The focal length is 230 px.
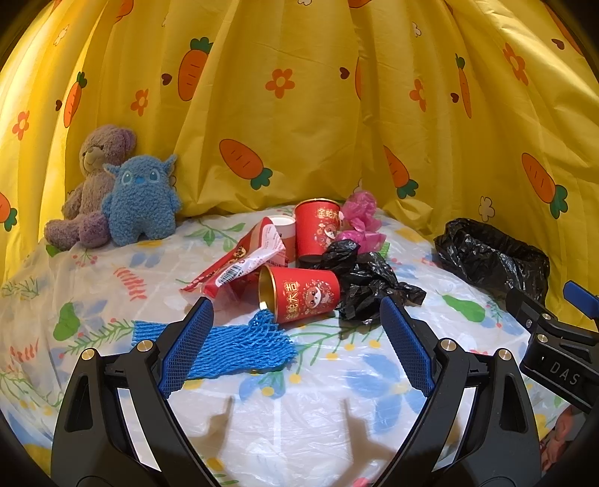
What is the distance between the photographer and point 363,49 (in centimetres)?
45.7

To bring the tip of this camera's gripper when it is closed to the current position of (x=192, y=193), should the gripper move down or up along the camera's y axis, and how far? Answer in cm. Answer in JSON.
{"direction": "up", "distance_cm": 13.8}

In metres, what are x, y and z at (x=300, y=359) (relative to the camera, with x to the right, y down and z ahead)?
(0.004, 0.122, 0.208)

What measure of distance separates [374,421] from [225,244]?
39.2 centimetres

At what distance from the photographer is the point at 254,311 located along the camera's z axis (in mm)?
275

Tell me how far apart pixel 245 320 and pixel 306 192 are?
0.409 meters

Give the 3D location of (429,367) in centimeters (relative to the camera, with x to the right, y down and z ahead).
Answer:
(4.7, 4.6, 6.1)

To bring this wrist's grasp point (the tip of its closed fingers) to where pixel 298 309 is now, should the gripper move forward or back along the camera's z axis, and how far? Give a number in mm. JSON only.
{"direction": "forward", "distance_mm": 105}

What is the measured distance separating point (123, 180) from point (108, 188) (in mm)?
117

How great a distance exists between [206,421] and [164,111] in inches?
23.53

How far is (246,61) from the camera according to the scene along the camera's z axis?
0.446 m

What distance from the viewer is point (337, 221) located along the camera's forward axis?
338 millimetres

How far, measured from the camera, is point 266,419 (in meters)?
0.144

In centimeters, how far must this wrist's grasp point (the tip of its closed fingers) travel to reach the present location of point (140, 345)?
8.9

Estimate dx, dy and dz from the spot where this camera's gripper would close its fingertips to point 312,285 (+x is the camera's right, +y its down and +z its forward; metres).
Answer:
(0.018, 0.017, 0.116)

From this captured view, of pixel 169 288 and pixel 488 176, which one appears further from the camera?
pixel 488 176

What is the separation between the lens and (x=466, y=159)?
0.468 m

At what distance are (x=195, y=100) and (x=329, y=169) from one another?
363 millimetres

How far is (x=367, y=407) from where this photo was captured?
0.154 meters

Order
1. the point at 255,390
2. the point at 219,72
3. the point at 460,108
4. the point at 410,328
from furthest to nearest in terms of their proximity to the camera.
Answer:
the point at 460,108
the point at 219,72
the point at 255,390
the point at 410,328

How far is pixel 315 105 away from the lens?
1.541 ft

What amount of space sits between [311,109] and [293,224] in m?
0.309

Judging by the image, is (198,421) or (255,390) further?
(255,390)

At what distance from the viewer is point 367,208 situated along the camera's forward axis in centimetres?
45.6

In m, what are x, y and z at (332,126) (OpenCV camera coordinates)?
(0.086, -0.267, 0.493)

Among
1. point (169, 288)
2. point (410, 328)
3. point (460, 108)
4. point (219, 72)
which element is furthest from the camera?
point (460, 108)

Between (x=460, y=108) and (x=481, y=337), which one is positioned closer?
(x=481, y=337)
